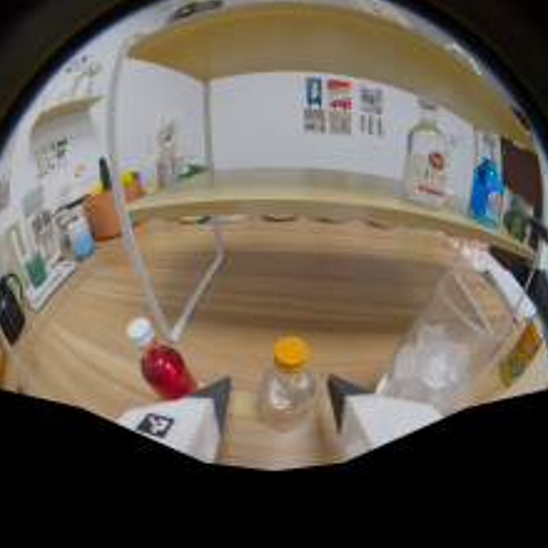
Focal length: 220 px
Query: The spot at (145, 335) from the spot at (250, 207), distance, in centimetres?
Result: 10.4 centimetres
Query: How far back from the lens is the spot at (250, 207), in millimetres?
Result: 131 millimetres
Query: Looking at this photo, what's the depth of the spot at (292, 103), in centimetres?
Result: 139.6 centimetres
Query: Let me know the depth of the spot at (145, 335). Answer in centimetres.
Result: 11.6 centimetres
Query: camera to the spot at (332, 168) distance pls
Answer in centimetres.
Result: 167.9 centimetres
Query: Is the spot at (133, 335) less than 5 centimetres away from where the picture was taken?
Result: no
